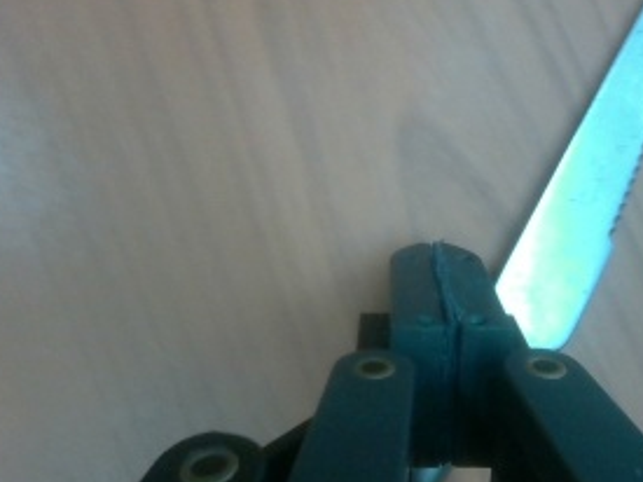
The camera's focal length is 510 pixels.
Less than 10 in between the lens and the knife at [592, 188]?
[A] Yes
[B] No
A

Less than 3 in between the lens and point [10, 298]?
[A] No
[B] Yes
A

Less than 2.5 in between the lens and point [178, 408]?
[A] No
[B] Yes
A

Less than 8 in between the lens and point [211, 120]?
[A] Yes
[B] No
A

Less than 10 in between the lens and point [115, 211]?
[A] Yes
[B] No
A

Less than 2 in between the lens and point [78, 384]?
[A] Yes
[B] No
B

